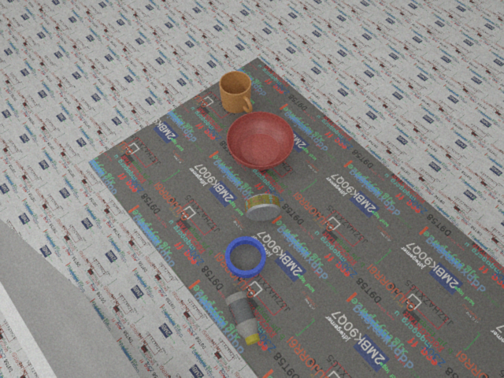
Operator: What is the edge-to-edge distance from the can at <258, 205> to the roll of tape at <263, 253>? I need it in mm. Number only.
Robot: 47
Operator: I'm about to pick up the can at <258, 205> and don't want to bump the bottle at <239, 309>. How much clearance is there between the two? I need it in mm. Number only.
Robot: 182
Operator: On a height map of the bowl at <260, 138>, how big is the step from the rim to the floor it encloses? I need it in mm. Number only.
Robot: 50
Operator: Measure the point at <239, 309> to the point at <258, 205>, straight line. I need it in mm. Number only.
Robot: 240
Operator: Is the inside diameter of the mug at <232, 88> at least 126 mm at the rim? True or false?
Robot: False.
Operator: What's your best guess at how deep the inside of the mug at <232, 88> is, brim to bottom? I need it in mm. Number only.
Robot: 78
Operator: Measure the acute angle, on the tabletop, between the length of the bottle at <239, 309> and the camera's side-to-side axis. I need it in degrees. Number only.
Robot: 67
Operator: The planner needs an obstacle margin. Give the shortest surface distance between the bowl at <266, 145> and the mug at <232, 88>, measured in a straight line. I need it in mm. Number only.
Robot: 18
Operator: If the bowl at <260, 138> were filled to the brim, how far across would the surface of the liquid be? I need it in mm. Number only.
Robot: 172
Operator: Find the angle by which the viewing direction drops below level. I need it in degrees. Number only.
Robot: 61
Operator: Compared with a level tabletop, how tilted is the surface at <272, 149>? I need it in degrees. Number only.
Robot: 0
